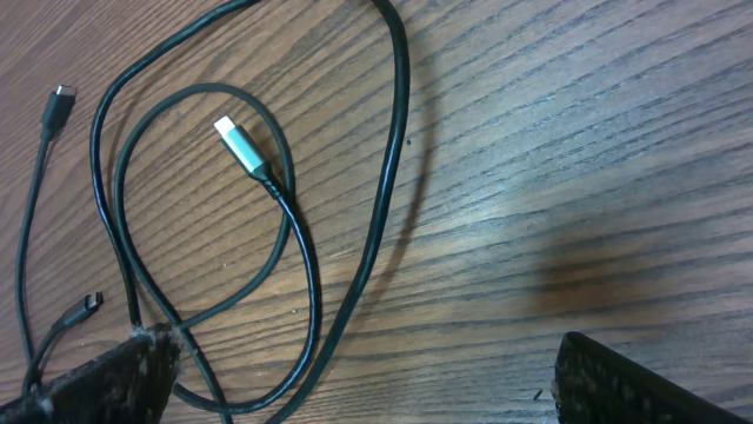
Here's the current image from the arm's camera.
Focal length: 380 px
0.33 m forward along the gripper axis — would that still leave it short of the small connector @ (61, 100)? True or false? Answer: False.
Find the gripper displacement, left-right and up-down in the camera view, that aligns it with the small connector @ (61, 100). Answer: 0.20 m to the left, 0.03 m up.
